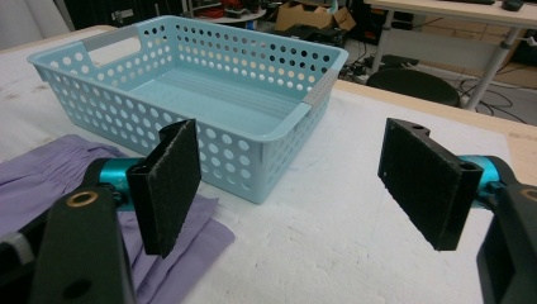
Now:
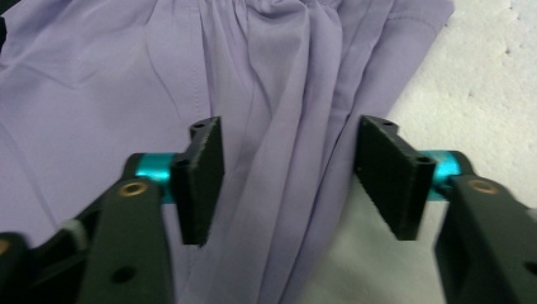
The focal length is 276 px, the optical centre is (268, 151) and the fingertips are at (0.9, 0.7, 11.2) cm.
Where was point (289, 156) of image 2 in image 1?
out of view
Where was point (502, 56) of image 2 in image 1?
[252, 268]
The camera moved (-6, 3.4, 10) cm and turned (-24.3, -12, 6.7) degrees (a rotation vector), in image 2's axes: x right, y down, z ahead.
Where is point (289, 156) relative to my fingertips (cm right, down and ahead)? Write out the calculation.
Same point in image 1: out of view, so can't triangulate
Estimated depth ≈ 9.1 cm
Right of the camera = (x − centre x) × depth ÷ focal length = (289 − 268) × 9.1 ÷ 276 = 0.7 cm
Down from the camera = (y − centre y) × depth ÷ focal length = (156 − 151) × 9.1 ÷ 276 = 0.2 cm
Offset = (right, down, depth) − fingertips = (0.7, 0.2, 9.1) − (0.9, 0.7, 11.2) = (-0.2, -0.5, -2.1) cm
Between the fingers? maybe
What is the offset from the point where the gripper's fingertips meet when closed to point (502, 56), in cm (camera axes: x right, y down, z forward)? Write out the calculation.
Same point in image 1: (252, 268)
Lens distortion: small
Corrected for the turn = (252, 268) rotated by (24.3, 12, -6.7) degrees = (316, 143)
Disparity in x = 316 − 502 = -186 px
Pixels from centre = 316 − 268 = 48 px
Depth = (focal length × move right − pixels from centre × move ahead) ÷ disparity = (276 × (-6) − 48 × 10) ÷ (-186) = (-1656 − 480) ÷ (-186) = -2136 ÷ (-186) = 11.5 cm
Right of the camera = (x − centre x) × depth ÷ focal length = (502 − 268) × 11.5 ÷ 276 = 9.8 cm
Down from the camera = (y − centre y) × depth ÷ focal length = (56 − 151) × 11.5 ÷ 276 = -4.0 cm
Offset = (right, down, depth) − fingertips = (9.8, -4.0, 11.5) − (0.9, 0.7, 11.2) = (8.9, -4.7, 0.3) cm
Between the fingers? no
